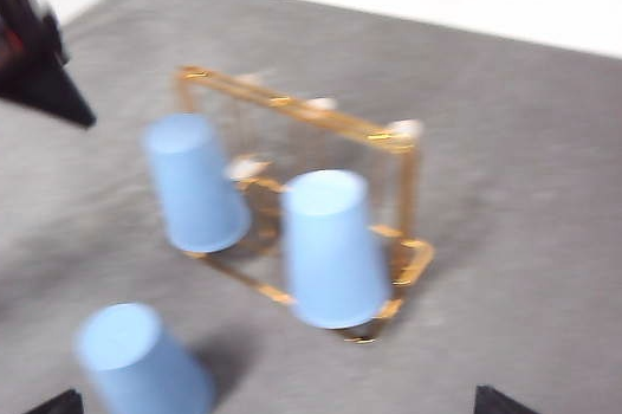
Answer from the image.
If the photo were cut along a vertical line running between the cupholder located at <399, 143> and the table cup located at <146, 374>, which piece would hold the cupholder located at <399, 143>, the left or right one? right
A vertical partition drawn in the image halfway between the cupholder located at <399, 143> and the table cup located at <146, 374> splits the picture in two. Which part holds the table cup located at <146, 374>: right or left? left
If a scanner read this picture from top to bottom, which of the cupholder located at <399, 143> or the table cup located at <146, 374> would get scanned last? the table cup
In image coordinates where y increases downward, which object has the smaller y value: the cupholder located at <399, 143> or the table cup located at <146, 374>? the cupholder
